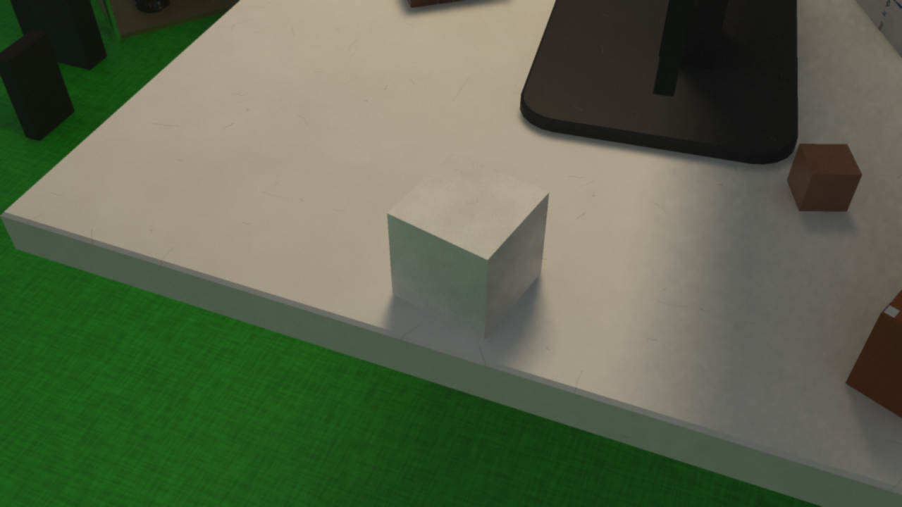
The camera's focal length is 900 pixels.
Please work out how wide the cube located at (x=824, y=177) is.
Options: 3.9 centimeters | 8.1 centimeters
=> 3.9 centimeters
